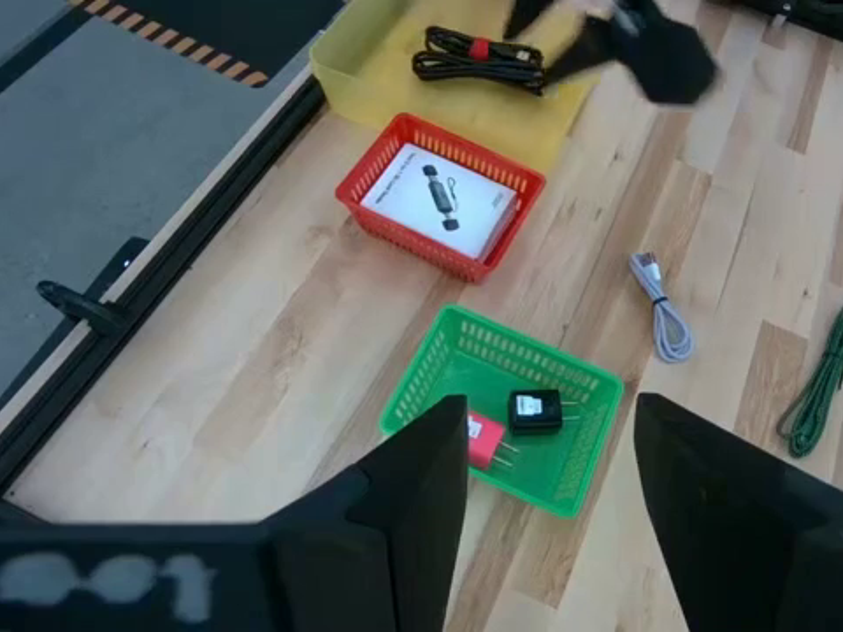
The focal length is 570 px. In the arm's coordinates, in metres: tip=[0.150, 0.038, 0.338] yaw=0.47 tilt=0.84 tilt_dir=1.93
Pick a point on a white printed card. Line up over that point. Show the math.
White printed card: at (446, 195)
Going straight down, the gripper lands at: (464, 568)
Offset right in the image ≈ -0.029 m
Offset up in the image ≈ 0.305 m
Image right, in the arm's axes = (cos(yaw), sin(yaw)) = (cos(0.47), sin(0.47)) = (0.892, 0.453)
Image up, in the arm's axes = (-sin(yaw), cos(yaw)) = (-0.453, 0.892)
Move = offset right × image right + offset up × image up = -0.029 × (0.892, 0.453) + 0.305 × (-0.453, 0.892) = (-0.164, 0.259) m
Target = tip + move = (0.150, 0.038) + (-0.164, 0.259) = (-0.014, 0.297) m
Length of the move = √((-0.164)² + 0.259²) = 0.307 m
Already lined up (within 0.02 m)? 0.307 ≥ 0.02, so no
